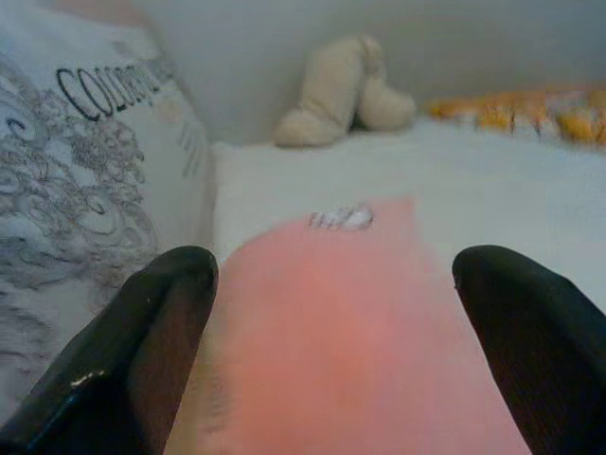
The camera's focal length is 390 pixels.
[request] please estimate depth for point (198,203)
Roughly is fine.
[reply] approx. 70 cm
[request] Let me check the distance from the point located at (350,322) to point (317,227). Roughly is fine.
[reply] approx. 15 cm
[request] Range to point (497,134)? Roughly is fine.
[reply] approx. 108 cm
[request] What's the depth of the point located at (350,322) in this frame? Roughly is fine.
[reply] approx. 30 cm
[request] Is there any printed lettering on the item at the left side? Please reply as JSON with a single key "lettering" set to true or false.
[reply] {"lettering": true}
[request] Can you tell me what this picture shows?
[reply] Two dark gripper fingers reach toward a pink item on a white surface, with a white item covered in swirly line drawings on the left, a beige soft-looking object at the back and something orange-patterned at the right.
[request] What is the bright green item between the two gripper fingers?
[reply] The item between the fingers is pink, not green, and I can't tell exactly what it is.
